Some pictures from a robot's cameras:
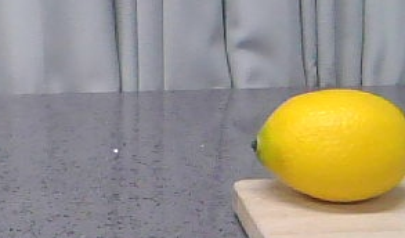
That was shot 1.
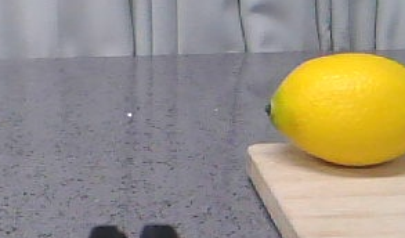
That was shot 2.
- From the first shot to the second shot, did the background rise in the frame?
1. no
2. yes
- 2.
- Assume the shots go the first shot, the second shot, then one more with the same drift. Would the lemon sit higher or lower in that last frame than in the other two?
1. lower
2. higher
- 2.
